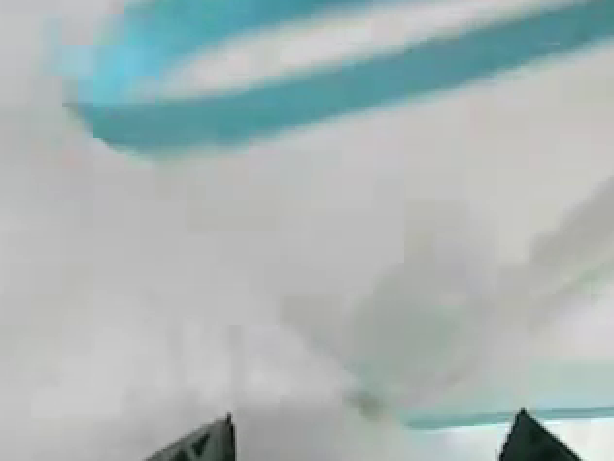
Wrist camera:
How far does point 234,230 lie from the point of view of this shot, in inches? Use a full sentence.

The camera's distance to point 234,230 comes out to 14.9 inches.

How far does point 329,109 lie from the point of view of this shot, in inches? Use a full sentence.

The camera's distance to point 329,109 comes out to 16.6 inches.

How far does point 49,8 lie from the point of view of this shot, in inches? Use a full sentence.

The camera's distance to point 49,8 comes out to 17.1 inches.

